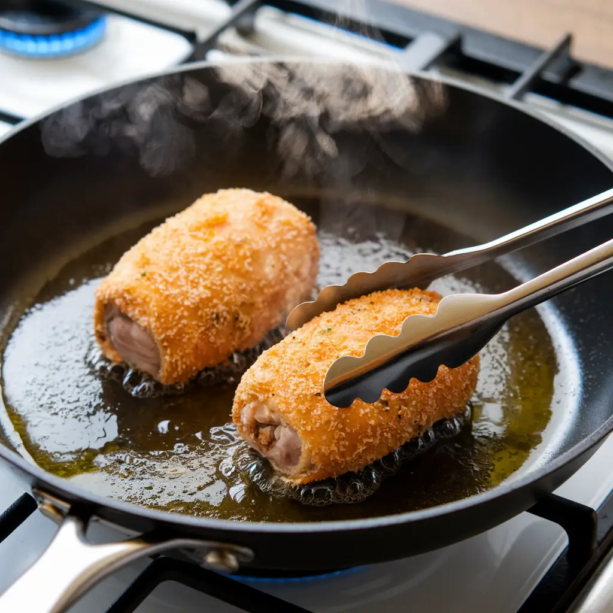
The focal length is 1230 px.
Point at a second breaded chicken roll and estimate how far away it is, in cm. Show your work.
Position in the image: (326, 427)
Edges: (243, 436), (477, 357)
Apparent size = sqrt((477 - 243)**2 + (436 - 357)**2) = 247 px
True size ~ 9.5 cm
Distance from the camera = focal length * true size / apparent size = 1230 * 9.5 / 247 = 47.3 cm
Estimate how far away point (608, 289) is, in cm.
53.8
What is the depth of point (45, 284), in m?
0.560
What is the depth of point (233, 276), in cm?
52.4
